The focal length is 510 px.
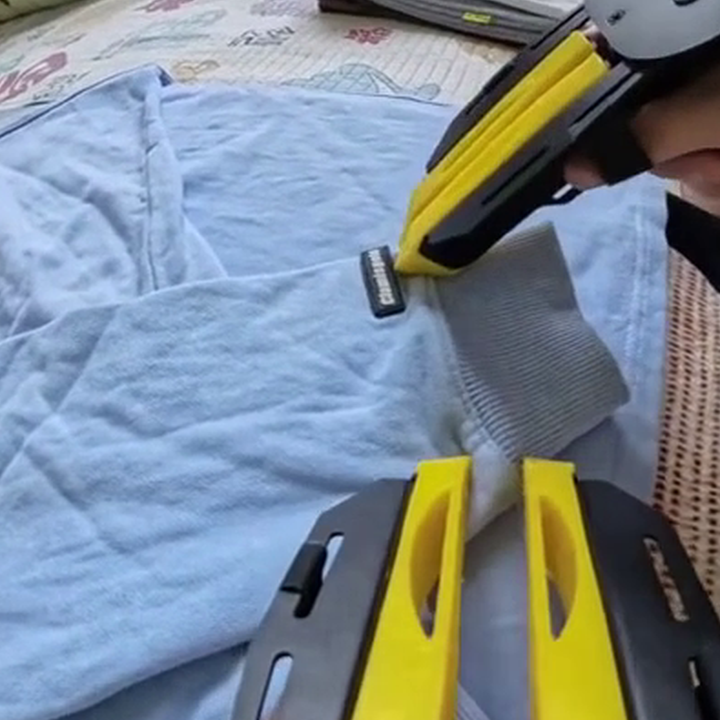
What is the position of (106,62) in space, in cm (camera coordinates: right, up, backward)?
(-50.9, 57.2, -87.4)

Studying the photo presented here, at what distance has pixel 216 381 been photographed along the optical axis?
0.346 m

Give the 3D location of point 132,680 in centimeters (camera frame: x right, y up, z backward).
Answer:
(-13.3, -16.1, -23.4)

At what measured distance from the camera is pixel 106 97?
2.024ft

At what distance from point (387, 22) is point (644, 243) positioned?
68.1 centimetres

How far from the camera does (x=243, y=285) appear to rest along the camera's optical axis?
15.66 inches

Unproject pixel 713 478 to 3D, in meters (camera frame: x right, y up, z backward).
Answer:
(0.255, -0.080, -0.306)

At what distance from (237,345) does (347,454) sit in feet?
0.378

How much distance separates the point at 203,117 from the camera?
1.911ft

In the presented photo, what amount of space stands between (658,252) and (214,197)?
0.405 m

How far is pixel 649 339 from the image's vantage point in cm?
34.8

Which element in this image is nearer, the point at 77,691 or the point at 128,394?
the point at 77,691

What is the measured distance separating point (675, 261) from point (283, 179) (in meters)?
0.384

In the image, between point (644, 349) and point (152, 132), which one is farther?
point (152, 132)

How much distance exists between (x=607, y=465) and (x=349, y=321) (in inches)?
8.06

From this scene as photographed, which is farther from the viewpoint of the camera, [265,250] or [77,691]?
[265,250]

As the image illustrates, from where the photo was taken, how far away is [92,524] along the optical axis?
296mm

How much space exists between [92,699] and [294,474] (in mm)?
174

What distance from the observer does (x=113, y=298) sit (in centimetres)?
41.3

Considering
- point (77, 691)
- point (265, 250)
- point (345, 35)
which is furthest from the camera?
point (345, 35)

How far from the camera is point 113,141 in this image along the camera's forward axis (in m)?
0.556

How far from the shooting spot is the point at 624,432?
304 mm

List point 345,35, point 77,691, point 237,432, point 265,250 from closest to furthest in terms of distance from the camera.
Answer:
1. point 77,691
2. point 237,432
3. point 265,250
4. point 345,35
